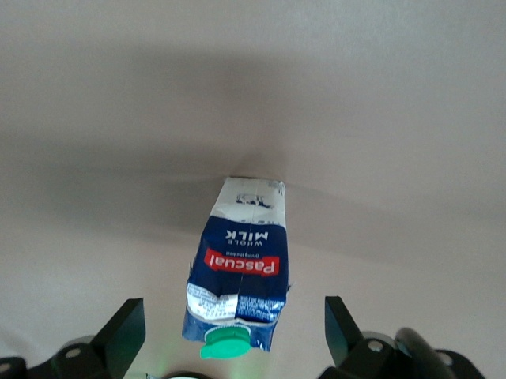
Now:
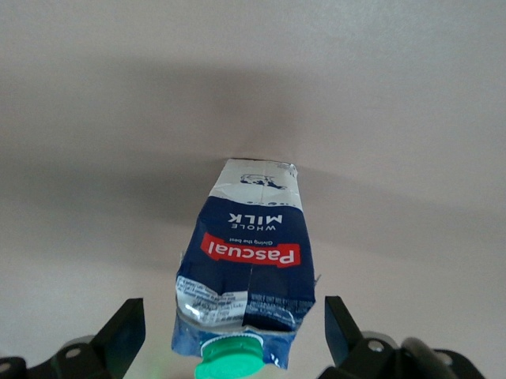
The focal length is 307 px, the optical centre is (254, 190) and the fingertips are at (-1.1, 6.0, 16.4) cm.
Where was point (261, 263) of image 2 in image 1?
[249, 272]
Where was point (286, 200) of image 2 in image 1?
[272, 219]
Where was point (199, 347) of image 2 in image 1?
[203, 334]
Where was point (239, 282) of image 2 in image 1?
[232, 287]
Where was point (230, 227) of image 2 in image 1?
[227, 242]
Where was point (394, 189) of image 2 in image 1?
[370, 204]
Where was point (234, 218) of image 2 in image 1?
[230, 234]
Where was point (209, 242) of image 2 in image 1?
[211, 256]
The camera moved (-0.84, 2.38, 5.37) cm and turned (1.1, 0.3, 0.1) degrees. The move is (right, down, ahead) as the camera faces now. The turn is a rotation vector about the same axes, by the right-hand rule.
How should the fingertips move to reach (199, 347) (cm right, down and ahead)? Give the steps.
Same point in image 1: (203, 334)
Lens distortion: small
Without the rotation = (203, 334) rotated by (-1.1, -0.3, -0.1) degrees = (201, 341)
Shift in y = 341 - 347 = -6 px, too small to triangulate
Depth: about 15.3 cm
Right of the camera = (x - centre x) * depth / focal length = (199 - 254) * 15.3 / 307 = -2.7 cm
Down from the camera = (y - centre y) * depth / focal length = (347 - 190) * 15.3 / 307 = 7.8 cm
From the fingertips = (right, down, depth) - fingertips = (-2.7, 7.8, 15.3) - (-1.1, 6.0, 16.4) = (-1.6, 1.8, -1.1) cm
Is that point where the fingertips would close? maybe
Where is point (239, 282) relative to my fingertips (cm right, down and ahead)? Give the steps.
Same point in image 1: (232, 287)
Lens distortion: small
Without the rotation = (232, 287) rotated by (-1.1, -0.3, -0.1) degrees = (230, 294)
Shift in y = 294 - 282 = 12 px
Pixels from centre = 294 - 190 = 104 px
Depth = (focal length * move down - pixels from centre * move ahead) / shift = (307 * 2.38 - 104 * 5.37) / 12 = (730.66 - 558.48) / 12 = 172.18 / 12 = 14.3 cm
Right of the camera = (x - centre x) * depth / focal length = (239 - 254) * 14.3 / 307 = -0.7 cm
Down from the camera = (y - centre y) * depth / focal length = (282 - 190) * 14.3 / 307 = 4.3 cm
From the fingertips = (right, down, depth) - fingertips = (-0.7, 4.3, 14.3) - (-1.1, 6.0, 16.4) = (0.4, -1.7, -2.1) cm
Is that point where the fingertips would close? no
